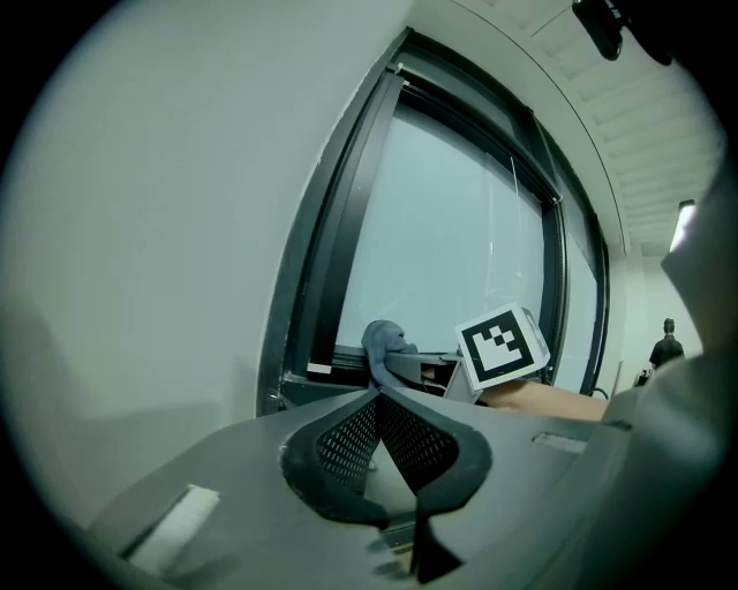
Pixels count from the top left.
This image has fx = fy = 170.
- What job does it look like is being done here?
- Wiping a window
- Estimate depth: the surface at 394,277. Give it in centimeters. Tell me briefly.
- Its depth is about 36.0 centimetres.
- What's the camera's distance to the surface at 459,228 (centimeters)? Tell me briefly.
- That's 41.1 centimetres.
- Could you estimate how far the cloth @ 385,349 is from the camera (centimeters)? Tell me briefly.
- It's roughly 25.9 centimetres from the lens.
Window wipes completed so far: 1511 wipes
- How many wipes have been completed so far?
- 1511 wipes
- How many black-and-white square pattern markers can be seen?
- One
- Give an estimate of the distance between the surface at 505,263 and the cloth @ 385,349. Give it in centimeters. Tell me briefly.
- About 48.9 centimetres, straight-line.
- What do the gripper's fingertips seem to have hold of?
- They seem to be pinching a bluish-grey cloth.
